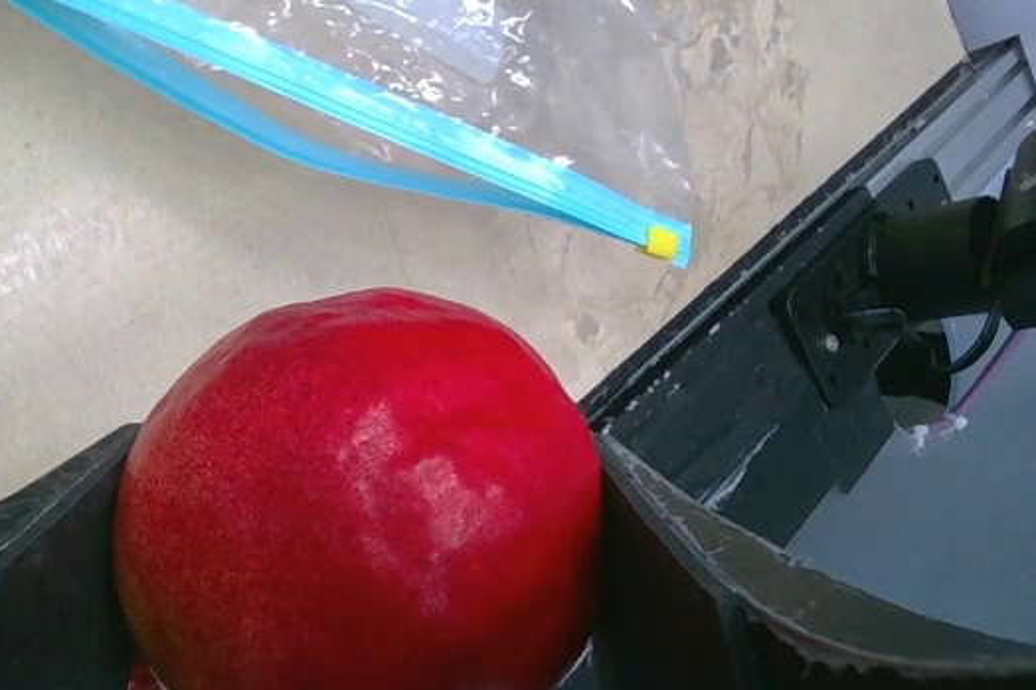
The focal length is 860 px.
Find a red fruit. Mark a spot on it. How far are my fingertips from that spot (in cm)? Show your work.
Where the fingertips would meet: at (372, 445), depth ~ 14.8 cm
Red fruit: at (358, 497), depth ~ 10.1 cm
Forward = object depth - fingertip depth = 10.1 - 14.8 = -4.7 cm
Right of the fingertips ~ 0.1 cm
Down from the fingertips ~ -0.2 cm
Total distance = sqrt(forward**2 + right**2 + down**2) = sqrt((-4.7)**2 + 0.1**2 + (-0.2)**2) = 4.7 cm
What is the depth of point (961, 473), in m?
0.52
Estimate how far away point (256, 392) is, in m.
0.11
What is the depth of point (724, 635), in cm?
7.8
